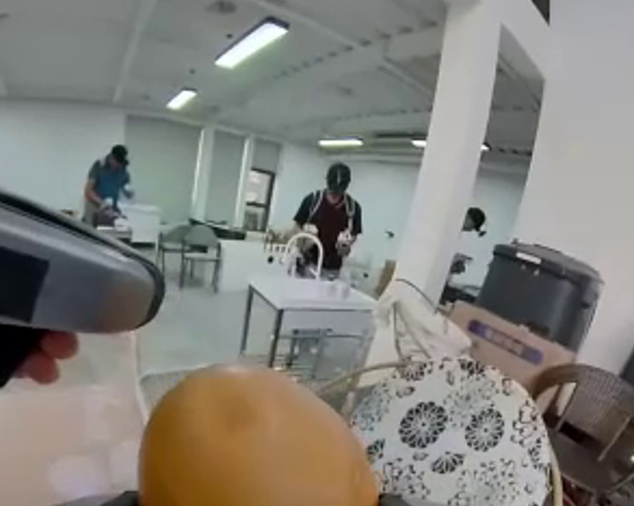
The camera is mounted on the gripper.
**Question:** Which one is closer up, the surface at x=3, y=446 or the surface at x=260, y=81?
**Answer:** surface at x=3, y=446

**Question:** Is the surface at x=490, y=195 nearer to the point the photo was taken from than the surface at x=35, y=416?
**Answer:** No

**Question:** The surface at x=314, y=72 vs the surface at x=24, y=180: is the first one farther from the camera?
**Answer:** No

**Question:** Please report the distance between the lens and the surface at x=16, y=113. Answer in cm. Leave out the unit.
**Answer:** 410

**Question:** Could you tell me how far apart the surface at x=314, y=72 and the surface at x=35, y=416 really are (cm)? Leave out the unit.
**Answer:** 403

